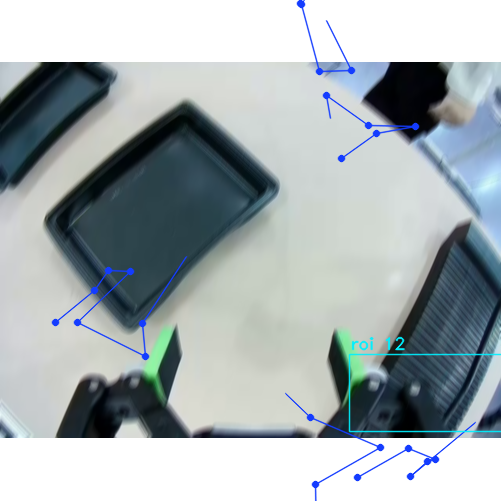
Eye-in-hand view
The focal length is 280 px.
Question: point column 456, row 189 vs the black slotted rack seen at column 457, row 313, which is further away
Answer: point column 456, row 189

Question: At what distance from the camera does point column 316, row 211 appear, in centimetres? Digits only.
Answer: 28.9

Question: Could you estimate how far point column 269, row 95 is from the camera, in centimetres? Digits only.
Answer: 30.5

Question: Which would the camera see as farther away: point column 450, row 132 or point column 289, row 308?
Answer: point column 450, row 132

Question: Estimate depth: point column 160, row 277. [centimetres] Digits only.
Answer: 25.3

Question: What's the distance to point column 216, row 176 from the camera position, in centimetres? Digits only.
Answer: 27.7

